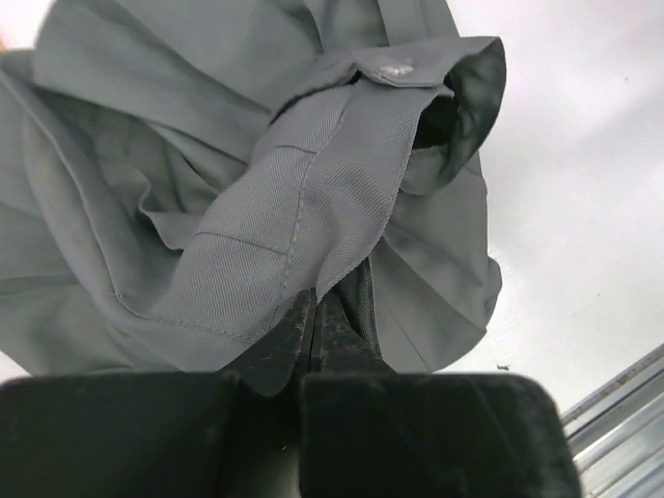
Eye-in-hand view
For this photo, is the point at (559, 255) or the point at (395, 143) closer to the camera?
The point at (395, 143) is nearer the lens.
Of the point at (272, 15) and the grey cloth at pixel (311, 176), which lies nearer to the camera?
Closer: the grey cloth at pixel (311, 176)
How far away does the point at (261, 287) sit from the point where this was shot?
Looks like 15.3cm.
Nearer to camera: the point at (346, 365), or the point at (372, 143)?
The point at (346, 365).
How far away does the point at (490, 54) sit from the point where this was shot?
The depth is 23.2cm.
